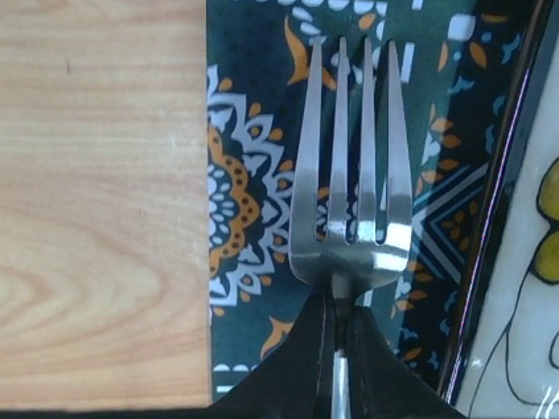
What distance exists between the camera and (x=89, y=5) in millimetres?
128

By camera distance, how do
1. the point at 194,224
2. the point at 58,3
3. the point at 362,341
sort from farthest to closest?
the point at 194,224 > the point at 58,3 > the point at 362,341

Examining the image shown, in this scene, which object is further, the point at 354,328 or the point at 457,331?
the point at 457,331

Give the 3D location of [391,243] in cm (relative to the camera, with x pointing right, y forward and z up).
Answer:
(2.5, 12.5, -0.8)

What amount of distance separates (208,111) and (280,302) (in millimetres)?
55

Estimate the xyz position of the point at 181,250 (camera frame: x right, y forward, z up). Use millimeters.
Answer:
(-25, 153, -11)

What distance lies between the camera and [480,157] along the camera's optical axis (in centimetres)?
13.7

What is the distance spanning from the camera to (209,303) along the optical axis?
0.16 meters

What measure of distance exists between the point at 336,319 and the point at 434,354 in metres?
0.06

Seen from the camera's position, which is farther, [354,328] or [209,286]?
[209,286]

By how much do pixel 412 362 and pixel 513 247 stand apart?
0.176 feet

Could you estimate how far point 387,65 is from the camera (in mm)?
127

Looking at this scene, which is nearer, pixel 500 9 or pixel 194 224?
pixel 500 9

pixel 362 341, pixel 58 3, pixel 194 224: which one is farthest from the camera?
pixel 194 224

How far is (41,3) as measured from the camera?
128 mm

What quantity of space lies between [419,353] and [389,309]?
0.063 ft

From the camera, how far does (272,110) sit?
13.4 cm

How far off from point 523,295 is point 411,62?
6.3 cm

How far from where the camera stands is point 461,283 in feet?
0.45

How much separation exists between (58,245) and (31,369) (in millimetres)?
44

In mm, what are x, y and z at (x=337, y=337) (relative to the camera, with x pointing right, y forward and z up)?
(12, 111, -25)

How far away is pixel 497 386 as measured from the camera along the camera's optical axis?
0.15 m

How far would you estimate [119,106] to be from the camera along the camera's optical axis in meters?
0.14
